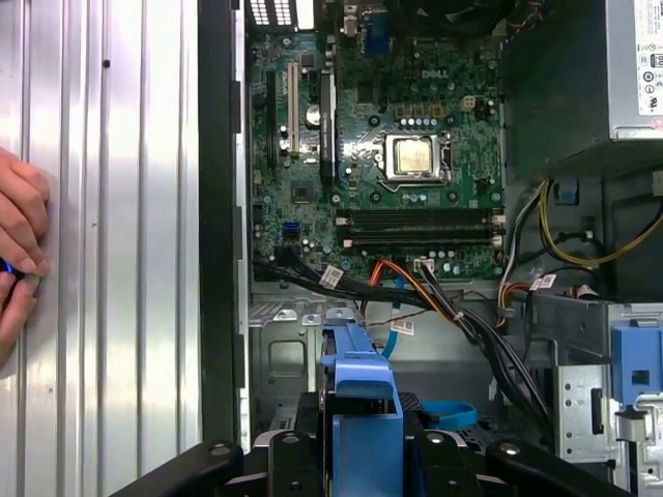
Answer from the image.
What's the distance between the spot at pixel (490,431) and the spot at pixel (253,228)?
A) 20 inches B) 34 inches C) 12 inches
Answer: C
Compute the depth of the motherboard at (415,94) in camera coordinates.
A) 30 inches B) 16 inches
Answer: B
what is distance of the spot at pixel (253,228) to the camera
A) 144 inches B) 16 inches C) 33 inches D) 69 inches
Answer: B
